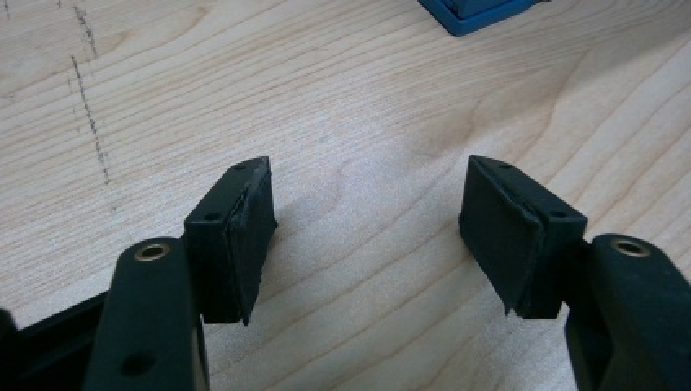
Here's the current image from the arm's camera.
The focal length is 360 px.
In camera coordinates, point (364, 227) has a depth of 0.109 metres.
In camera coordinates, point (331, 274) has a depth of 0.102 metres.
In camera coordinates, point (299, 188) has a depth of 0.115 metres.
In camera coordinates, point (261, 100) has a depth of 0.131 metres.
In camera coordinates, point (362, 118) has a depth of 0.128 metres.
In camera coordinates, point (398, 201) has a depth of 0.113 metres.
